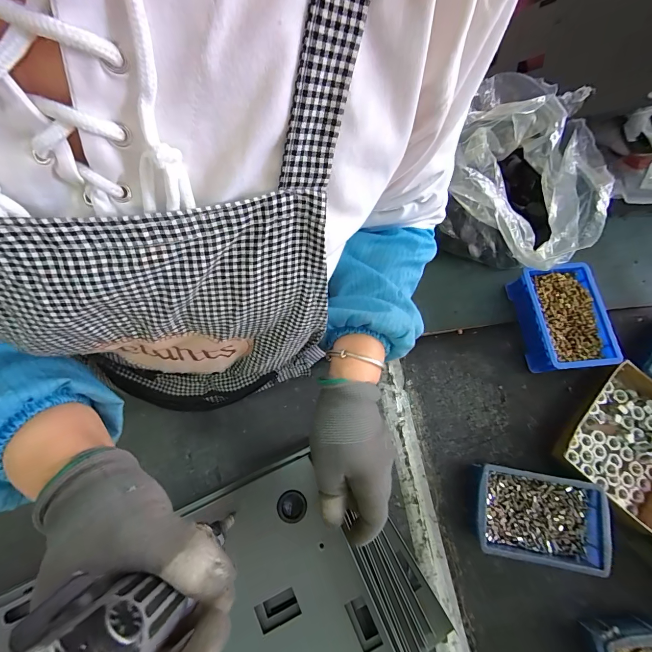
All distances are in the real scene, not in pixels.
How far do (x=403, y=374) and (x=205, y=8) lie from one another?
1.394 feet

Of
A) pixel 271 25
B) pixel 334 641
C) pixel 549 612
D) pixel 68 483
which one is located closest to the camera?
pixel 271 25

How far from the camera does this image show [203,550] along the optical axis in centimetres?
17.6

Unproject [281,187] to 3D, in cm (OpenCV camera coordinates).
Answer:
(-2.2, -6.9, 16.2)

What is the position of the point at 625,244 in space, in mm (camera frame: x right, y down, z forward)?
(463, -127, 502)

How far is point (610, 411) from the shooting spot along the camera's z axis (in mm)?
440

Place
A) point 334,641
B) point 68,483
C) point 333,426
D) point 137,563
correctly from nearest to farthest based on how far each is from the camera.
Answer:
point 137,563 → point 68,483 → point 333,426 → point 334,641

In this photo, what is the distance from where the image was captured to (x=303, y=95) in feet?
0.47

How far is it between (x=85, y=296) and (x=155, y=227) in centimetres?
5.2

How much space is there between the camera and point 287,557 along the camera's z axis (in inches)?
12.89

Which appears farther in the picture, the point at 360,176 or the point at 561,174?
the point at 561,174

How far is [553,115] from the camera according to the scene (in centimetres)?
40.9

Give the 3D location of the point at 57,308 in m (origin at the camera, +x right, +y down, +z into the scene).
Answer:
(-0.136, -0.009, 0.167)

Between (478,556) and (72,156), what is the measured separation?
1.775ft

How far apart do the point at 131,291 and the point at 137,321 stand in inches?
1.25

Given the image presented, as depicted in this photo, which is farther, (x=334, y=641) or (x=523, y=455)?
(x=523, y=455)

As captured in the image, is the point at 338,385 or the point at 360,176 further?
the point at 338,385

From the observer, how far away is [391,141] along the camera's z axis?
0.17 metres

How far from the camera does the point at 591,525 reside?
0.39 metres

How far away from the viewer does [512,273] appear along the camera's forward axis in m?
0.49

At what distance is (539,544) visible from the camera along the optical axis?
0.38 m

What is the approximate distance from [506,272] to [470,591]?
43.3 centimetres

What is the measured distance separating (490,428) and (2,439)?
19.83 inches
